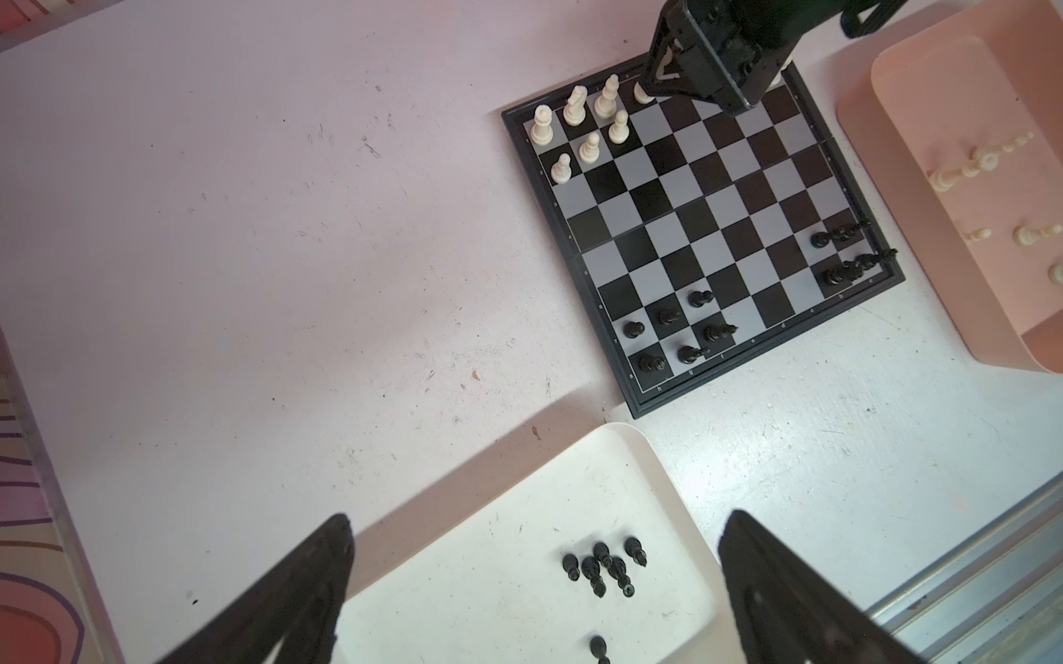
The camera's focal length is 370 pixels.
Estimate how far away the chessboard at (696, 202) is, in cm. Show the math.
Physical size: about 24.7 cm
Edges: (626, 62), (769, 349)
Size in pixels = sqrt((769 - 626)^2 + (349 - 62)^2) = 321 px
Depth = focal length * physical size / size in pixels = 370 * 24.7 / 321 = 28.5 cm
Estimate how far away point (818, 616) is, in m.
0.062
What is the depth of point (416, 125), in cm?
31.9
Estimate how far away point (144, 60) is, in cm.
31.6
